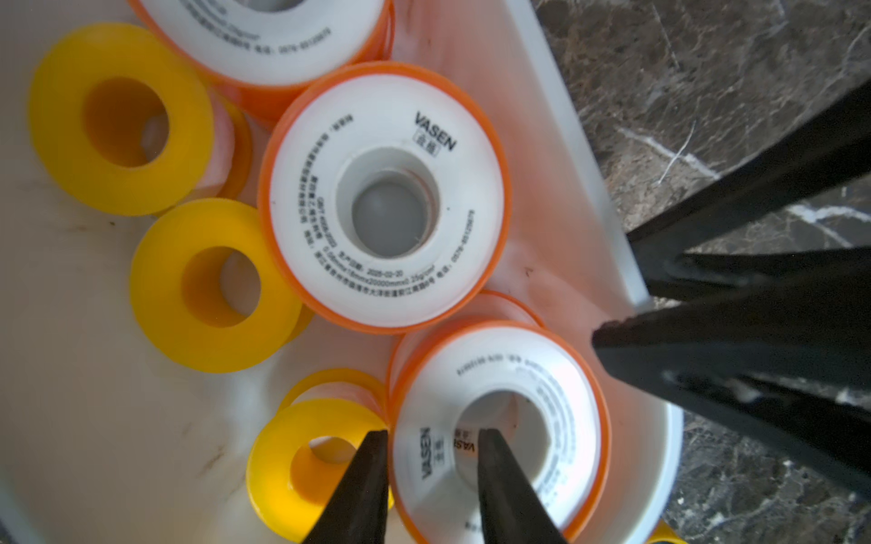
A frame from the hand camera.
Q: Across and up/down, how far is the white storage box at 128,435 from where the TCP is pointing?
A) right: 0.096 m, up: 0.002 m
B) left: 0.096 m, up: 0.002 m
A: B
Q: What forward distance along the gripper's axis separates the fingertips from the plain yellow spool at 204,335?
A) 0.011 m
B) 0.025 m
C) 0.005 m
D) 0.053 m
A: B
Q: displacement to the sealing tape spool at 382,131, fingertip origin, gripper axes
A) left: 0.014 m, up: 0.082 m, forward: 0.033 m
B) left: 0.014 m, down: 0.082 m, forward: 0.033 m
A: A
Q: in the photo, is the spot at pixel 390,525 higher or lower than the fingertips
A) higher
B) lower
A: B
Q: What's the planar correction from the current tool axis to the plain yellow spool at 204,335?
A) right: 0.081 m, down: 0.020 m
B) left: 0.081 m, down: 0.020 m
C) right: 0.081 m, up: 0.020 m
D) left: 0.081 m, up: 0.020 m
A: D
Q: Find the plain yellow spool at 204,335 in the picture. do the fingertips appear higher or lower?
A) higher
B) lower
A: B
